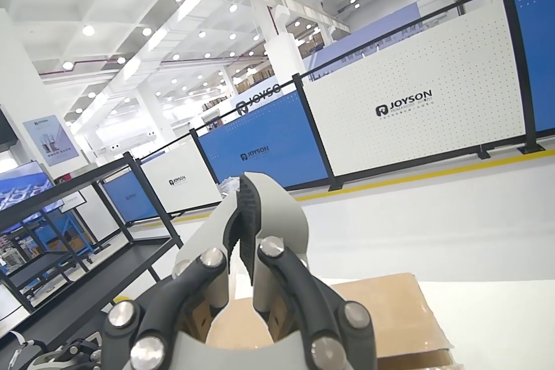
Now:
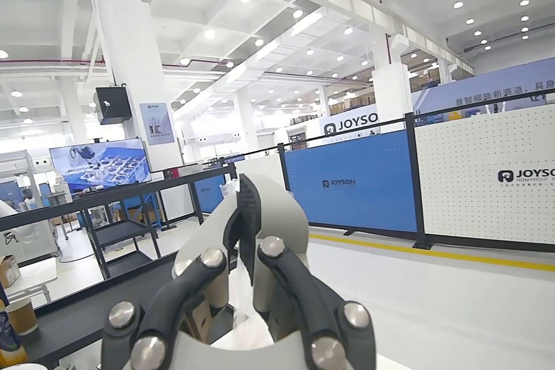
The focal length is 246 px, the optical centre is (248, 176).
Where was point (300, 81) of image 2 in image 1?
[201, 65]
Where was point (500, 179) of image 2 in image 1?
[378, 114]
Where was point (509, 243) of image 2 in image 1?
[397, 162]
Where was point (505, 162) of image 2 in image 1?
[378, 98]
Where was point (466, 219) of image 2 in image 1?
[362, 154]
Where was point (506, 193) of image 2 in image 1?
[386, 124]
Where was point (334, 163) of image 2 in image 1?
[248, 136]
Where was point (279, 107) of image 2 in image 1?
[187, 95]
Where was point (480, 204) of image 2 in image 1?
[369, 138]
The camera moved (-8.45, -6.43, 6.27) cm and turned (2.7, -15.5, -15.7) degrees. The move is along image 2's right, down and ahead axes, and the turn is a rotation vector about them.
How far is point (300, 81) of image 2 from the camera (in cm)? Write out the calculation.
In image 1: (201, 65)
Lens distortion: small
With the camera's turn undone = (201, 65) rotated by (-2.7, 15.5, 15.7) degrees = (297, 79)
Shift in x = 297 - 300 = -3 px, too small to triangulate
Depth by eye: about 613.2 cm
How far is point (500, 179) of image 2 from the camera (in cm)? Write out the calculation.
In image 1: (378, 114)
Lens distortion: too large to triangulate
Depth by eye: about 157.7 cm
